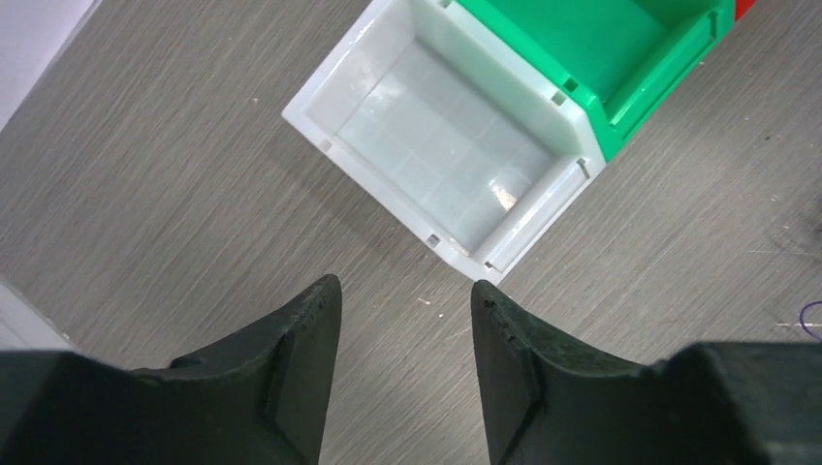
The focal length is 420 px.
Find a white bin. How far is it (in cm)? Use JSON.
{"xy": [437, 118], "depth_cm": 32.8}
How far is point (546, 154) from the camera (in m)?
0.321
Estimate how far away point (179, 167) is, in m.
0.351
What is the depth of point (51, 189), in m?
0.364
